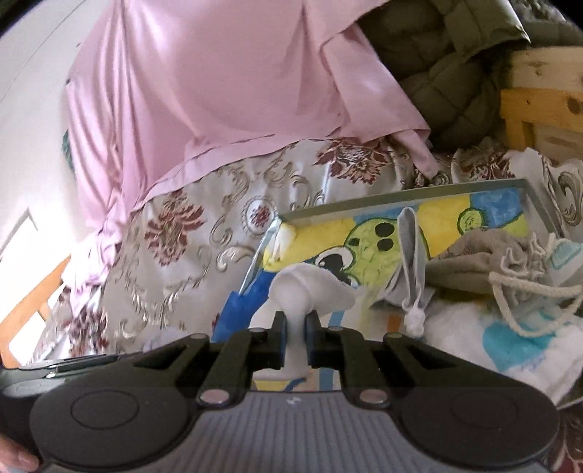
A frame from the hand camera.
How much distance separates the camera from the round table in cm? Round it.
no round table in view
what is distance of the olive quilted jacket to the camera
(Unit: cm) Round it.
approximately 33 cm
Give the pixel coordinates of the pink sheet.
(219, 91)
